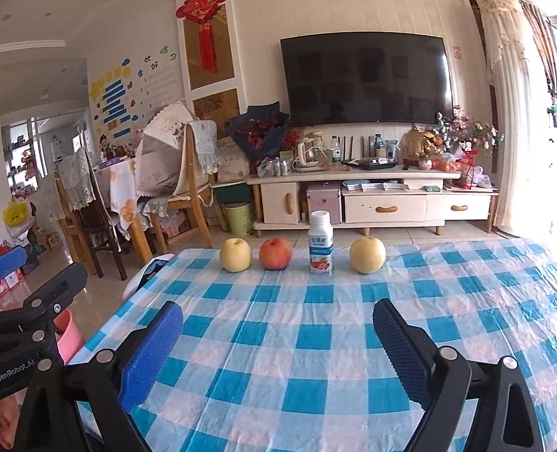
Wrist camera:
**Question:** Let me know the depth of the spot at pixel (220, 414).
(1) 0.516 m
(2) 0.251 m
(3) 0.360 m
(4) 0.175 m
**Answer:** (2)

**Question:** Let me know the depth of the spot at pixel (355, 423).
(1) 0.218 m
(2) 0.402 m
**Answer:** (1)

**Question:** Let me know the depth of the spot at pixel (424, 98).
(1) 0.949 m
(2) 1.369 m
**Answer:** (2)

**Question:** Let me know the depth of the spot at pixel (109, 136).
(1) 0.638 m
(2) 4.060 m
(3) 1.183 m
(4) 2.192 m
**Answer:** (4)

**Question:** Let me know the depth of the milk bottle at (321, 249).
(1) 0.117 m
(2) 0.510 m
(3) 1.064 m
(4) 0.245 m
**Answer:** (2)

